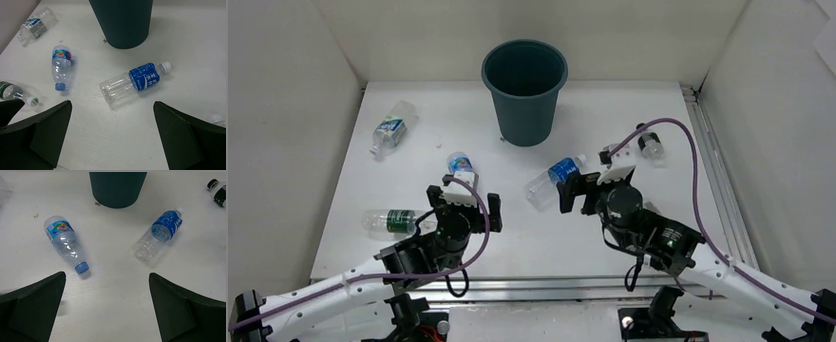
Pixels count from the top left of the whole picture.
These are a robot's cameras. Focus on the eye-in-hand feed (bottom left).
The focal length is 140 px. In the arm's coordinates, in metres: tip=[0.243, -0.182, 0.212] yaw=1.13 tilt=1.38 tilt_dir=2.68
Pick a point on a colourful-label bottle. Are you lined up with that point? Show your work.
Colourful-label bottle: at (65, 243)
Spot straight below the gripper: (101, 306)
Offset right in the image ≈ -0.095 m
Offset up in the image ≈ 0.135 m
Image right, in the arm's axes = (cos(yaw), sin(yaw)) = (cos(1.13), sin(1.13)) = (0.427, 0.904)
Image up, in the arm's axes = (-sin(yaw), cos(yaw)) = (-0.904, 0.427)
Move = offset right * image right + offset up * image up = -0.095 * (0.427, 0.904) + 0.135 * (-0.904, 0.427) = (-0.163, -0.028) m
Goal = tip + move = (0.243, -0.182) + (-0.163, -0.028) = (0.080, -0.210) m
Distance to move = sqrt((-0.163)^2 + (-0.028)^2) = 0.165 m
Lined up (within 0.02 m)? 0.165 >= 0.02, so no
